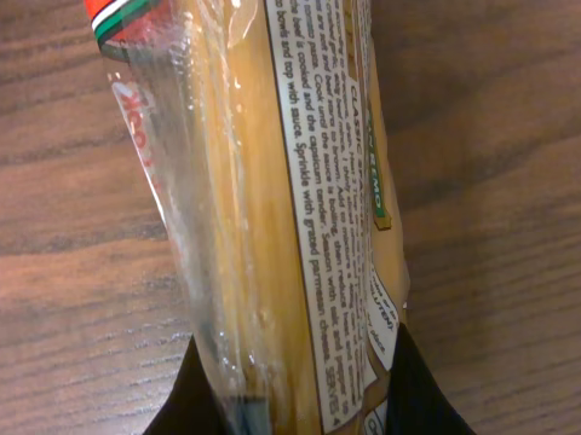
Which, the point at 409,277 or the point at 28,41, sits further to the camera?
the point at 28,41

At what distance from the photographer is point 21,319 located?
0.12 metres

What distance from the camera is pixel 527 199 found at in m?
0.11

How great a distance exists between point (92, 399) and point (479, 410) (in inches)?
4.38

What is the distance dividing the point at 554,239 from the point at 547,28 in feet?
0.22

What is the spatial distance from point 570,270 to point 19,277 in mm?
165

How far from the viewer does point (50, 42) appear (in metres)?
0.13

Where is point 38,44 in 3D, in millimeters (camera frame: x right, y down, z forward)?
(-82, -57, 134)

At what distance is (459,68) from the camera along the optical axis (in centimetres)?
11.9

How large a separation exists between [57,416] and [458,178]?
0.14 metres

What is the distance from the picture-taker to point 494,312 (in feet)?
0.36

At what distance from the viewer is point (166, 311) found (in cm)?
11.9

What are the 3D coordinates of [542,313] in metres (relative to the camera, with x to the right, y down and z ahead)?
(0.073, 0.028, 0.108)

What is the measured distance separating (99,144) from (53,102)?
21 millimetres

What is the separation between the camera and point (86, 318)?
0.398 feet

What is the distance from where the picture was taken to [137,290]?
12.1 centimetres

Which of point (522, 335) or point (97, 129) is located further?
point (97, 129)

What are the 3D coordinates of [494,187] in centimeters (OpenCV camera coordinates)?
(6.2, -0.9, 11.4)

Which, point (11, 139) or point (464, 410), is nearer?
point (464, 410)

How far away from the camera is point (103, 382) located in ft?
0.39

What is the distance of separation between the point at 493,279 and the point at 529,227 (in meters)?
0.02
